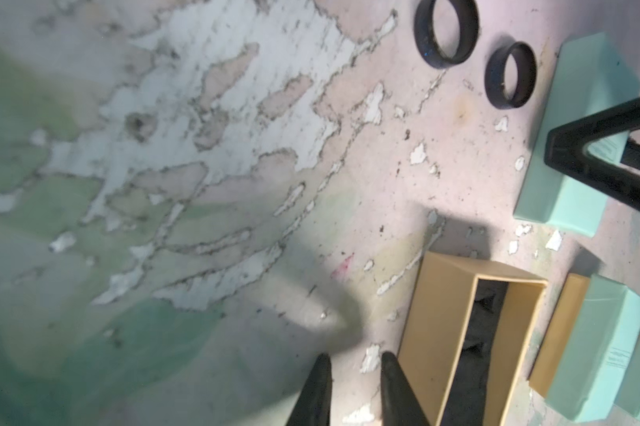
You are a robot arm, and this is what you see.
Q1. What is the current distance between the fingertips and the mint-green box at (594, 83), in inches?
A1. 5.6 inches

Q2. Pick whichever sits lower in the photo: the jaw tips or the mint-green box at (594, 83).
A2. the jaw tips

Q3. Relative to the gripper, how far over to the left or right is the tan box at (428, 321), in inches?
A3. 1.1 inches to the right

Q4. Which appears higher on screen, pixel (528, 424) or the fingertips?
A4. the fingertips

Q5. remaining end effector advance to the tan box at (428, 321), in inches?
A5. 0.3 inches

